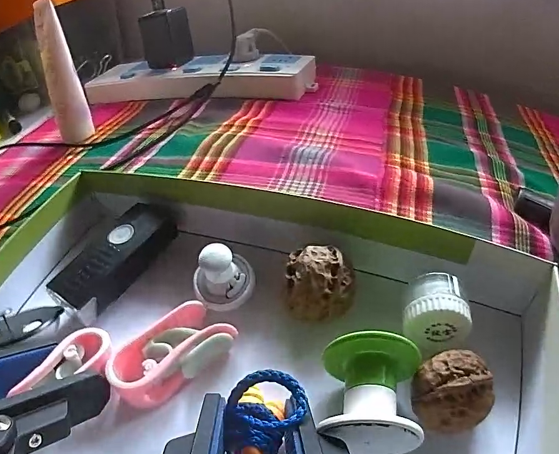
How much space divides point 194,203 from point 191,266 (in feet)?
0.10

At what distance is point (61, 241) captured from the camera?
0.620 feet

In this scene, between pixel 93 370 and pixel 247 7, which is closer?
pixel 93 370

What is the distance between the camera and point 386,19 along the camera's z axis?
0.43m

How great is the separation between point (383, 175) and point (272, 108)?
0.14m

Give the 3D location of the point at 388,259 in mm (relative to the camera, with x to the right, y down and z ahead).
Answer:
(46, 13, 159)

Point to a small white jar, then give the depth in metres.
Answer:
(438, 309), 0.122 metres

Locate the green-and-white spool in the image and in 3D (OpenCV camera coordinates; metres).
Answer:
(369,390), at (0.027, 0.047, 0.103)

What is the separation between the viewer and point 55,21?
248mm

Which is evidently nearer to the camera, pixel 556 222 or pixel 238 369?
pixel 238 369

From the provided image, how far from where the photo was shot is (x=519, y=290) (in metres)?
0.14

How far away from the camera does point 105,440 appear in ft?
0.38

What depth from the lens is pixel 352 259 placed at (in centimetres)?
16.7

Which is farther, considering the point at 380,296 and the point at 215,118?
the point at 215,118

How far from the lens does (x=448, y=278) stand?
13.1 centimetres

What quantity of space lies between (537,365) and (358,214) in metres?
0.09

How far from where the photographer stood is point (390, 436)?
93 mm

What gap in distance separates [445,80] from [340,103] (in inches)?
6.53

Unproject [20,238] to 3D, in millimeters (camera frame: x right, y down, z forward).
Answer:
(-129, -1, 162)
